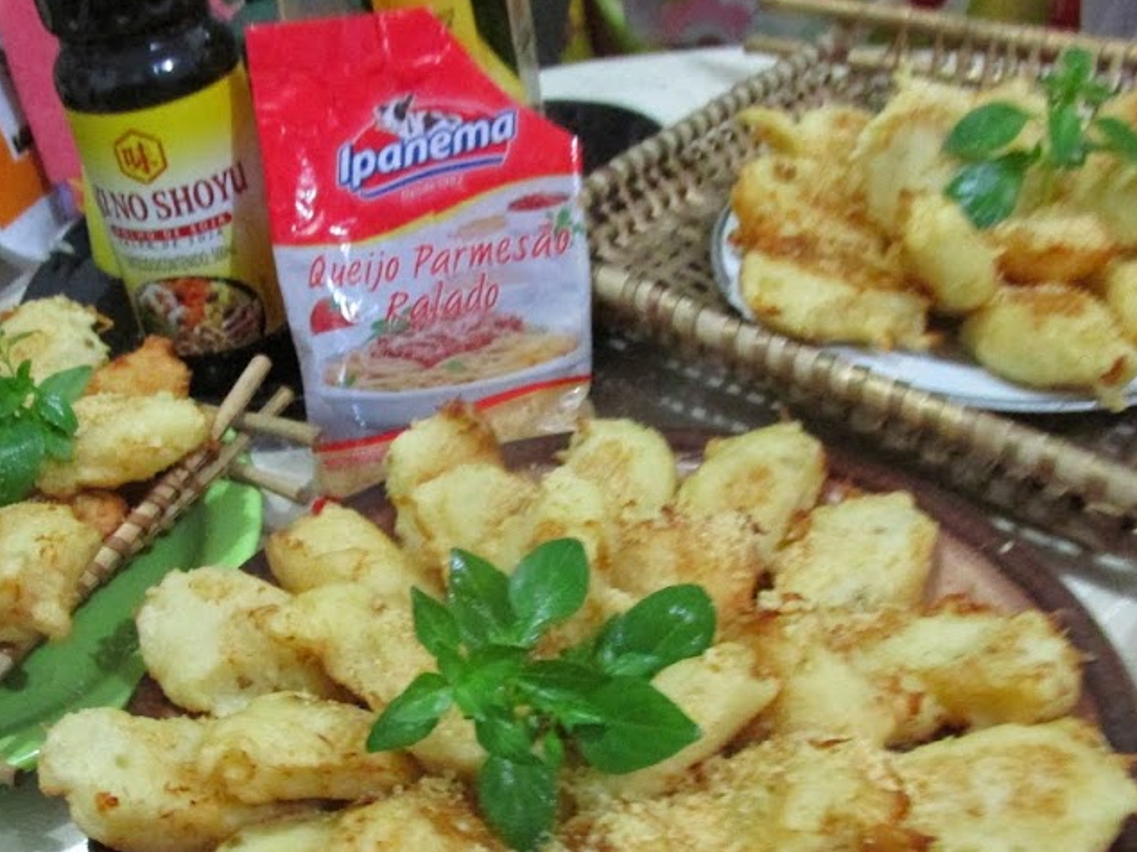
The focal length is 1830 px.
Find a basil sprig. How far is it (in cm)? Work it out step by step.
Position in the image: (544, 689)
Opposite edges: (382, 711), (709, 643)
Size in pixels = sqrt((709 - 382)**2 + (711 - 643)**2) = 334 px
Actual size ~ 7.2 cm
Depth = focal length * actual size / size in pixels = 1830 * 7.2 / 334 = 39.4 cm
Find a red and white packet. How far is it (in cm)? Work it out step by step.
Position in the image: (416, 235)
Opposite edges: (345, 17), (499, 436)
Size in pixels = sqrt((499 - 345)**2 + (436 - 17)**2) = 446 px
Actual size ~ 13.5 cm
Depth = focal length * actual size / size in pixels = 1830 * 13.5 / 446 = 55.4 cm
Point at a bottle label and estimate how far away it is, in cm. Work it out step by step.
Position in the image: (187, 214)
Opposite edges: (155, 106), (226, 350)
Size in pixels = sqrt((226 - 155)**2 + (350 - 106)**2) = 254 px
Actual size ~ 8.0 cm
Depth = focal length * actual size / size in pixels = 1830 * 8.0 / 254 = 57.6 cm
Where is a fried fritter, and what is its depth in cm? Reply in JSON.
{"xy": [1014, 811], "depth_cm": 38.3}
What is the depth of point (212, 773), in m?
0.419
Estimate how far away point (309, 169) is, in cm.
54.6
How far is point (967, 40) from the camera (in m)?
0.683
